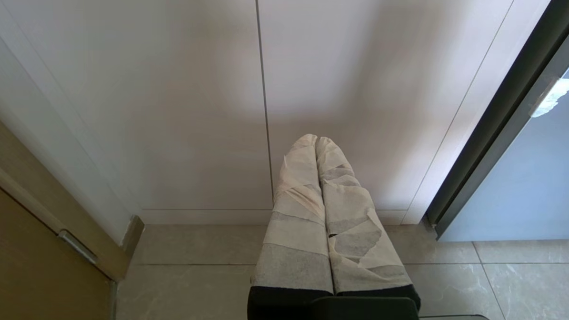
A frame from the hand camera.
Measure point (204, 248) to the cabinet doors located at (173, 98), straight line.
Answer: Around 595 mm, point to point.
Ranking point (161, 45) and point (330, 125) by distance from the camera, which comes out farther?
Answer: My answer is point (330, 125).
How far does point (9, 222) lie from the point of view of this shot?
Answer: 621 mm.
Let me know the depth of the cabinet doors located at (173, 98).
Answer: Estimated at 729 mm.
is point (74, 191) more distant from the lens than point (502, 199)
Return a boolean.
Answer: False
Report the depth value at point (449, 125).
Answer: Roughly 812 mm from the viewpoint.
